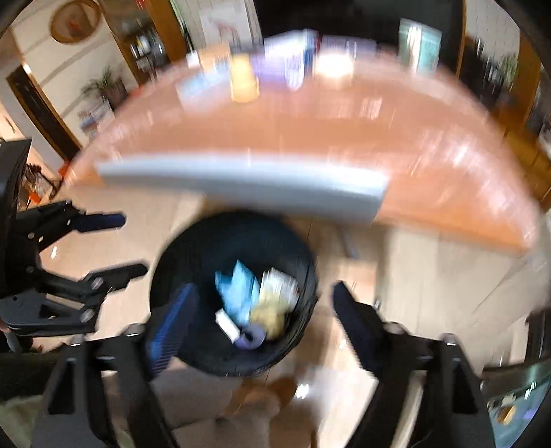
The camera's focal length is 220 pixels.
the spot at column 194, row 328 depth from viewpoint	31.2 cm.
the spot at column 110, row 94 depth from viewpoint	107.5 cm.
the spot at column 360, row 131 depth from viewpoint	17.5 cm.
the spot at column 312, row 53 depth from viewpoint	25.1 cm.
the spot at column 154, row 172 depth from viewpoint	16.8 cm.
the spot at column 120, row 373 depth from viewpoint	4.9 cm.
